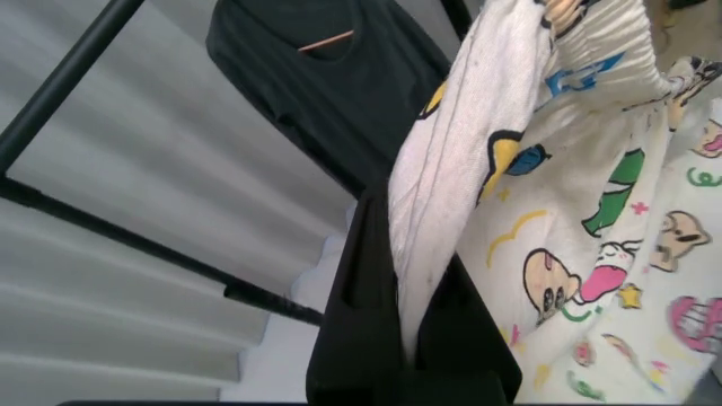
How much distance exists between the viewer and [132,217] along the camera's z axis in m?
1.126

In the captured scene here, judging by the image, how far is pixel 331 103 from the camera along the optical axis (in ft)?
2.172

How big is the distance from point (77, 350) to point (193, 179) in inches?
25.29

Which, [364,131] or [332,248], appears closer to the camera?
[364,131]

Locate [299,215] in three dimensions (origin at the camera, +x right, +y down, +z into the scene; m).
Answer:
(-0.243, 0.044, 1.483)

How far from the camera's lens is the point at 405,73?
1.845 feet

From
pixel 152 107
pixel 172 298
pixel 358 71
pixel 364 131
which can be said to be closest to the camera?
pixel 358 71

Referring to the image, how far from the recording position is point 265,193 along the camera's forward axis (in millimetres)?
1352

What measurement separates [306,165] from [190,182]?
1.361 feet

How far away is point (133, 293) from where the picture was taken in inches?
47.09

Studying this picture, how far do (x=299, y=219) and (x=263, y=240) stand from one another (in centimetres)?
16.9

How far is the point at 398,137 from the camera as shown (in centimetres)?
70.9

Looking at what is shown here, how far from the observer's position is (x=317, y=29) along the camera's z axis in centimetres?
54.9

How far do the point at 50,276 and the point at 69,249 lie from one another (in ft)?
0.298

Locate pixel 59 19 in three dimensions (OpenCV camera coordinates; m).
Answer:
(-0.721, -0.446, 0.866)

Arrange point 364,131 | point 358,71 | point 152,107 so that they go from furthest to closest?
point 152,107, point 364,131, point 358,71

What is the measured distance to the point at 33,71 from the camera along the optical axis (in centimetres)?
88.2

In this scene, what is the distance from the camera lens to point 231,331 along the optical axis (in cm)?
148.3

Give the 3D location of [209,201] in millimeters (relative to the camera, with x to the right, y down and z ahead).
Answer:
(-511, -13, 1239)

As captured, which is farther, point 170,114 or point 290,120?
point 170,114

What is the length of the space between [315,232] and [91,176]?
32.29 inches

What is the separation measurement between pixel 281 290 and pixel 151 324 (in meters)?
0.500

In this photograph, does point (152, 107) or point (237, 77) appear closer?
point (237, 77)
